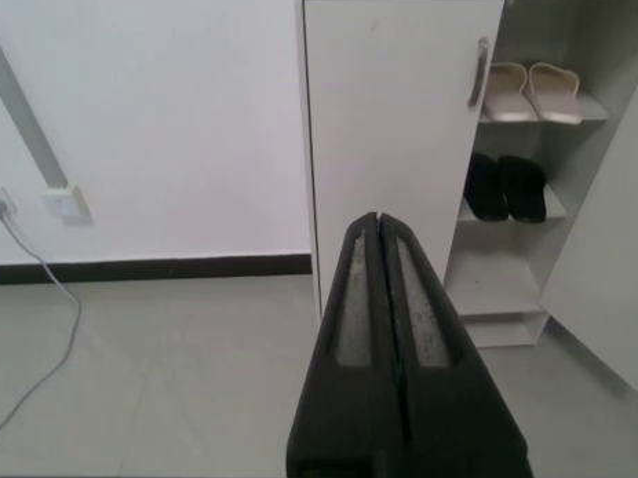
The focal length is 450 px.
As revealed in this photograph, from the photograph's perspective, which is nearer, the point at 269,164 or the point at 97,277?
the point at 269,164

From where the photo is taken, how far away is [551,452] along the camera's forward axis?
978 mm

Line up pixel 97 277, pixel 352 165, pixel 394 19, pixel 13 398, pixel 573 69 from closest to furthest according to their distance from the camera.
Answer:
1. pixel 394 19
2. pixel 352 165
3. pixel 573 69
4. pixel 13 398
5. pixel 97 277

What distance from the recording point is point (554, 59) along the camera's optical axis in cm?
97.4

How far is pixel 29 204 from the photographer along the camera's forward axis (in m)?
1.201

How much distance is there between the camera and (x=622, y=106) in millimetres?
767

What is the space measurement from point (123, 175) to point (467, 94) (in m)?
0.847

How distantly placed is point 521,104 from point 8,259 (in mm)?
1386

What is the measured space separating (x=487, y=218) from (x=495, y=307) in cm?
25.7

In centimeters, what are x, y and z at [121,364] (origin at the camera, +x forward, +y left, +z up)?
(117.6, 50.5, -32.2)

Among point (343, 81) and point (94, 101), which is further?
point (94, 101)

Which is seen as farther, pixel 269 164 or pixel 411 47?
pixel 269 164

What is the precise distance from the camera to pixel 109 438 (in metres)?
1.038

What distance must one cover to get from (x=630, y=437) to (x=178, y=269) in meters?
1.238

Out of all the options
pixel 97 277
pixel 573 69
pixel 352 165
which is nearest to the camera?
pixel 352 165

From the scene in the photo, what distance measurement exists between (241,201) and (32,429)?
71.8cm

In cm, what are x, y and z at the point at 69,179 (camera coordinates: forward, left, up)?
(115.5, 61.9, 14.6)

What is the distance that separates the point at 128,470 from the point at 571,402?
1.030 metres

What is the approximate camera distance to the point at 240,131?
3.534ft

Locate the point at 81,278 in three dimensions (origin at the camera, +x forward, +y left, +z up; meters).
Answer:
(1.367, 0.700, -0.119)

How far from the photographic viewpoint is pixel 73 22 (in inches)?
36.29

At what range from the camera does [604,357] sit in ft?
3.079

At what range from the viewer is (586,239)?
89.6 cm
